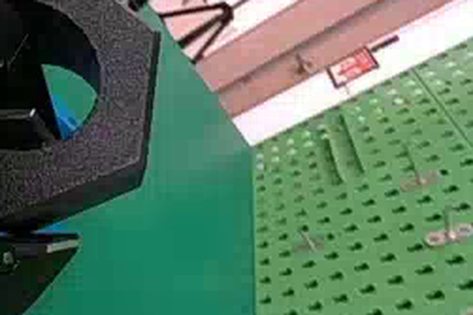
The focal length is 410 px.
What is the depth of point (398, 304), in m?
0.66
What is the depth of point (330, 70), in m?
1.54
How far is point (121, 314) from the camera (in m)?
0.49
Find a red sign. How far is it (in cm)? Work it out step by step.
Location: (353, 66)
Opposite edges: (330, 79), (374, 54)
Size in pixels = sqrt((374 - 330)^2 + (79 - 54)^2) = 51 px
Real size: about 17.4 cm
Distance from the camera = focal length * real size / size in pixels = 410 * 17.4 / 51 = 139.9 cm
